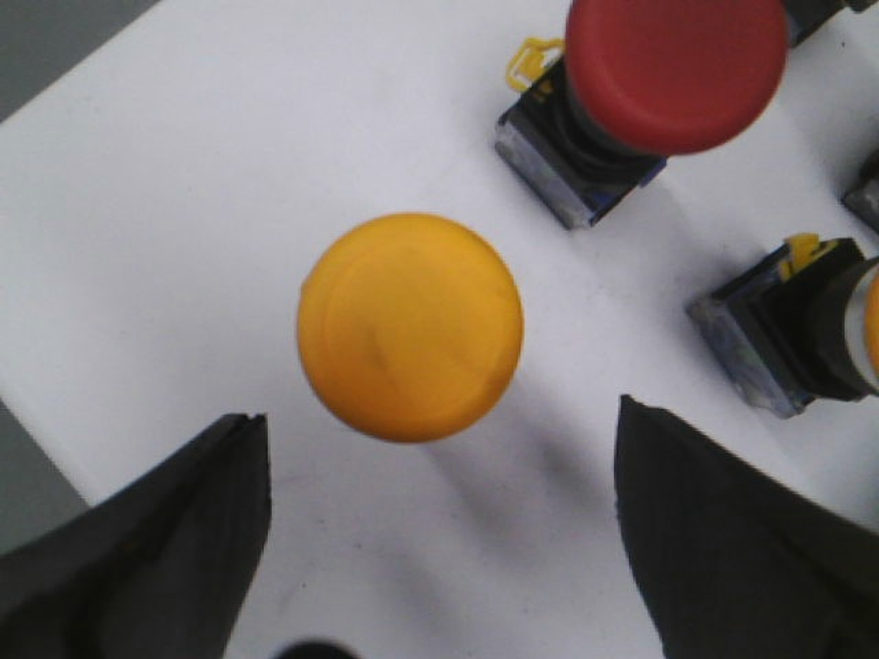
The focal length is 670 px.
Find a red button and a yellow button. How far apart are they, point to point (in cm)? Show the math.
Red button: at (673, 74), depth ≈ 11.4 cm
Yellow button: at (409, 309), depth ≈ 11.1 cm
Difference across the image ≈ 5.9 cm
Depth difference = 11.4 - 11.1 = 0.3 cm
Distance = √(difference across the image² + depth difference²) = √(5.9² + 0.3²) = 5.9 cm
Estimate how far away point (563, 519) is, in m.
0.184
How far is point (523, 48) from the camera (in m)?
0.155
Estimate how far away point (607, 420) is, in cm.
18.7
